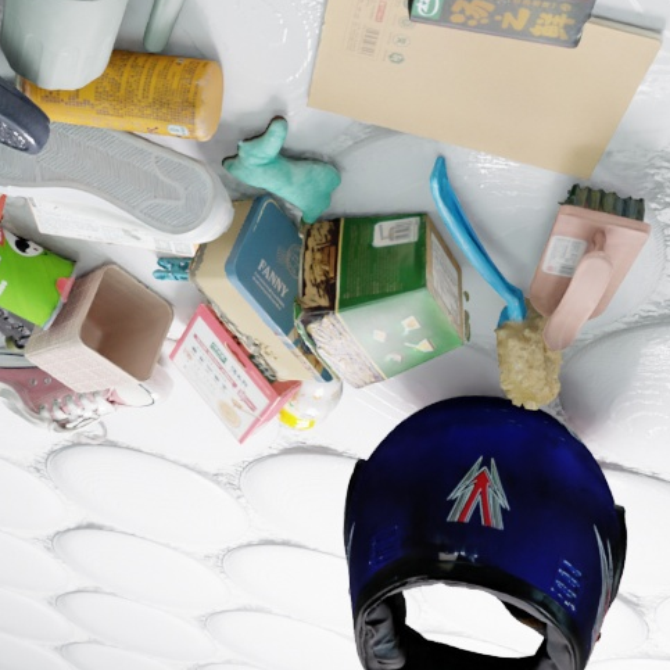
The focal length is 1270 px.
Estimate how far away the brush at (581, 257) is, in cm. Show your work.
Edges: (615, 192), (554, 351)
Physical span across the line of sight ~ 12.6 cm
Span in pixels = sqrt((615 - 554)**2 + (351 - 192)**2) = 170 px
Depth = focal length * physical span / span in pixels = 1270 * 12.6 / 170 = 94.1 cm
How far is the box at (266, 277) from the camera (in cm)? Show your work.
Edges: (244, 198), (274, 380)
Physical span across the line of sight ~ 15.3 cm
Span in pixels = sqrt((274 - 244)**2 + (380 - 198)**2) = 184 px
Depth = focal length * physical span / span in pixels = 1270 * 15.3 / 184 = 105.6 cm
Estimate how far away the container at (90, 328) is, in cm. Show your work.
Edges: (143, 284), (69, 388)
Physical span across the line of sight ~ 12.3 cm
Span in pixels = sqrt((143 - 69)**2 + (388 - 284)**2) = 128 px
Depth = focal length * physical span / span in pixels = 1270 * 12.3 / 128 = 122.0 cm
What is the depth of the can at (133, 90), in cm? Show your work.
Edges: (18, 80), (221, 106)
Physical span across the line of sight ~ 15.0 cm
Span in pixels = sqrt((221 - 18)**2 + (106 - 80)**2) = 205 px
Depth = focal length * physical span / span in pixels = 1270 * 15.0 / 205 = 92.9 cm
